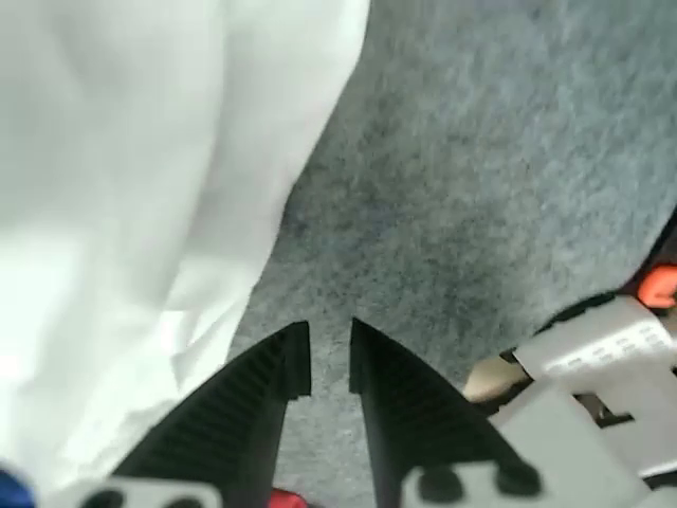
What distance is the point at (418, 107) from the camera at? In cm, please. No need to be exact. Approx. 13 cm
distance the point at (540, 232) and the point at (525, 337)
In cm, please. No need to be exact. Approx. 6 cm
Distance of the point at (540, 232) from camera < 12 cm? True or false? False
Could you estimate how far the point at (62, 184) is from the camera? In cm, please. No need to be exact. Approx. 12 cm
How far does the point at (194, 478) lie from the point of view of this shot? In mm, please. Approx. 79 mm
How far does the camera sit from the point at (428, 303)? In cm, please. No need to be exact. Approx. 18 cm
